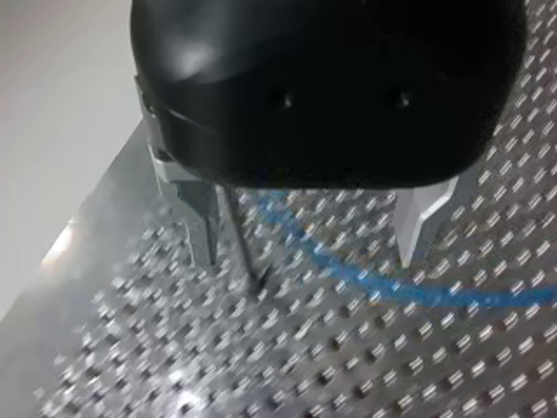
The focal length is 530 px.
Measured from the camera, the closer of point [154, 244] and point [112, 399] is point [112, 399].
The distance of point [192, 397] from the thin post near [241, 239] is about 9 centimeters.
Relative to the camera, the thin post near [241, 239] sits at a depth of 28 centimeters.
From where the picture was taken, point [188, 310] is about 30 centimeters away.
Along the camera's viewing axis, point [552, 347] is 27 centimeters out.
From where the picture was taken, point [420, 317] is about 28 centimeters away.
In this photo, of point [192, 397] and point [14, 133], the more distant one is point [14, 133].
